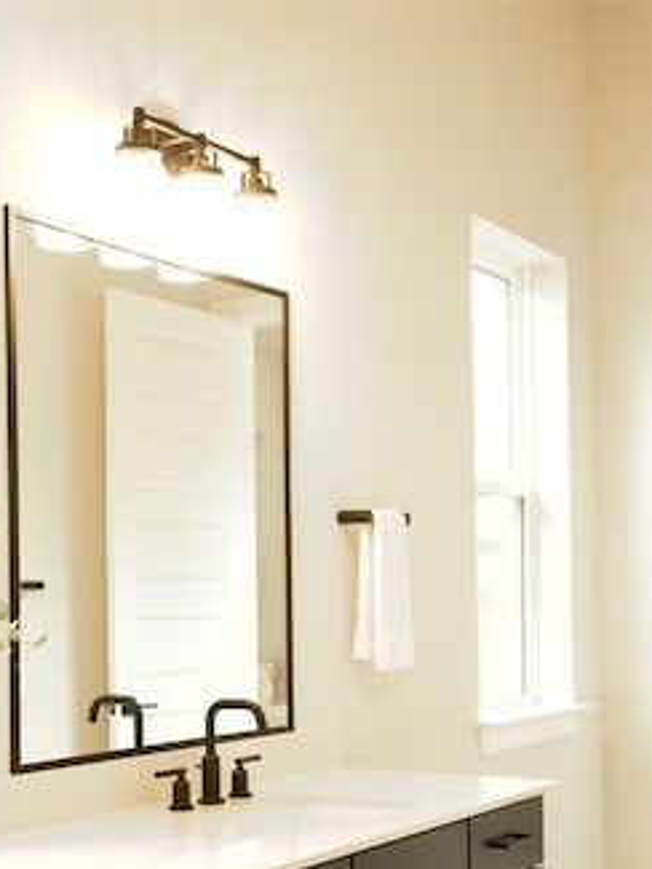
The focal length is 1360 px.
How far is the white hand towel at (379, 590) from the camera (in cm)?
320.9
